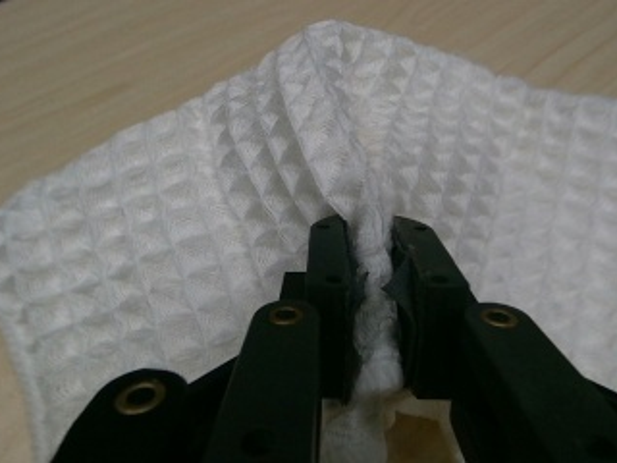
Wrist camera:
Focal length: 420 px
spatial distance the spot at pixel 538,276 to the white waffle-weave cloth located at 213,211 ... 12.2 cm.
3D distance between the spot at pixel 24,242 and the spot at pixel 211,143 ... 7.8 cm.
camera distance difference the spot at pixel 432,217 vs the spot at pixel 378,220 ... 5.4 cm.
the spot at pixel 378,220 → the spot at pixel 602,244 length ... 10.6 cm.
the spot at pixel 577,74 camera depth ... 20.2 cm.
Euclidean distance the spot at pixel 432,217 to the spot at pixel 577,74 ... 12.3 cm.
